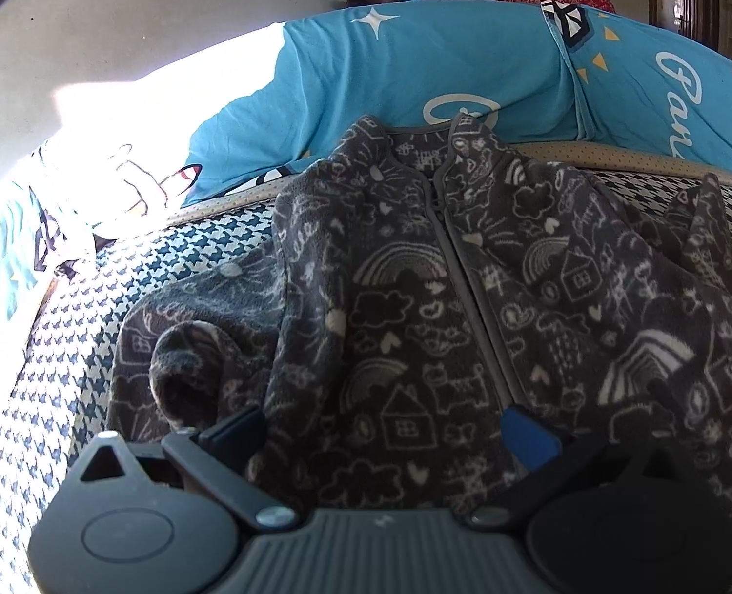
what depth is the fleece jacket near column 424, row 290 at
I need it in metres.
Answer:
~0.213 m
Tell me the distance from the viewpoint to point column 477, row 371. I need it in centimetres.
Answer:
~17.5 cm
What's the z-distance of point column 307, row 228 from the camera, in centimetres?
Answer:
~22.0 cm
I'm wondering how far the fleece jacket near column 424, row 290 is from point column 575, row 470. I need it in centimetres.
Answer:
~15.4 cm
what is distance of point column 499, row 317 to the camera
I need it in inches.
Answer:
~7.4 in
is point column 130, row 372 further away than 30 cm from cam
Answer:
no
